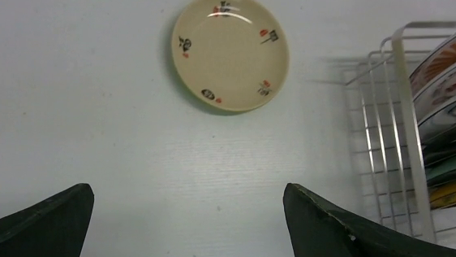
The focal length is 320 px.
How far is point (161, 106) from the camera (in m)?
0.382
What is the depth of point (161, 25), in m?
0.392
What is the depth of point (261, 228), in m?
0.392
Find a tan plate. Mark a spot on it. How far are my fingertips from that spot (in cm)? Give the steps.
Where the fingertips would meet: at (186, 190), depth ≈ 14.9 cm
Tan plate: at (230, 52), depth ≈ 40.1 cm
Ahead = object depth - fingertip depth = 40.1 - 14.9 = 25.2 cm
Right of the fingertips ≈ 4.7 cm
Down from the fingertips ≈ -14.7 cm
Straight-line distance = sqrt(ahead^2 + right^2 + down^2) = sqrt(25.2^2 + 4.7^2 + (-14.7)^2) = 29.6 cm
